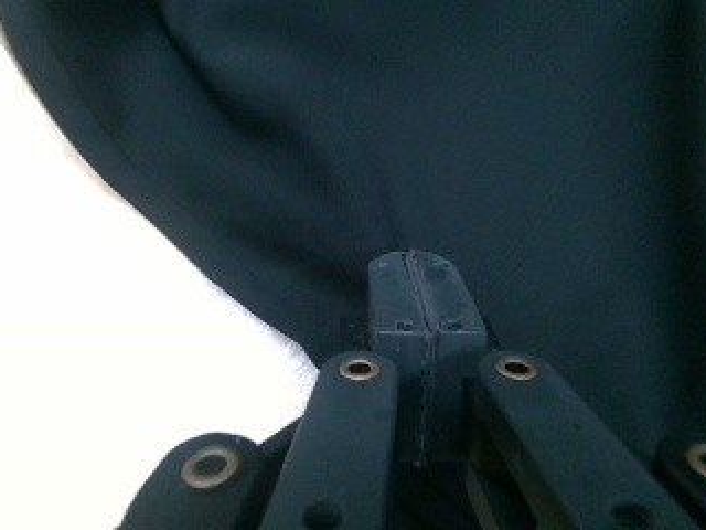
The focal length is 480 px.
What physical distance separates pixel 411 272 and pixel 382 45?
0.350ft

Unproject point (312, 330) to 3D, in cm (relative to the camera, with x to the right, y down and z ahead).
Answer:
(-1.1, 1.8, 13.5)

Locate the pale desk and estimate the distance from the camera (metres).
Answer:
[23, 354], 0.143 metres

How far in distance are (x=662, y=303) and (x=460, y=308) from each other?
0.347 feet

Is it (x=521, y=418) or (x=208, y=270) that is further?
(x=208, y=270)

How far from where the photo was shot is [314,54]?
0.167m

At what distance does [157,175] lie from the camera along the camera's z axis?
0.509ft

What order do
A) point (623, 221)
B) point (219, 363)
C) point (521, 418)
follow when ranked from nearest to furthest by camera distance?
point (521, 418), point (219, 363), point (623, 221)

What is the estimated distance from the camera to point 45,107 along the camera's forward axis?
16.3 centimetres

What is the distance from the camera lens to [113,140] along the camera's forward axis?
160 millimetres

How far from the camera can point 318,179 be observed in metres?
0.155

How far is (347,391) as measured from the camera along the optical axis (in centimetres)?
6.8

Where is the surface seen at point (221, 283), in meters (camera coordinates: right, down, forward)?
(-0.039, 0.006, 0.142)

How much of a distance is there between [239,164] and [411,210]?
58 mm

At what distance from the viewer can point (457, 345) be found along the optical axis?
0.079 m

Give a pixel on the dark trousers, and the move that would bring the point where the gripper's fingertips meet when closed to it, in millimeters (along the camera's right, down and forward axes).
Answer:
(552, 155), offset (61, -47, 57)

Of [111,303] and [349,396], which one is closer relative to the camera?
[349,396]

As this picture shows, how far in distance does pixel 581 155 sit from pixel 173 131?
143 mm

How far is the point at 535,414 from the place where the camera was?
6.3cm
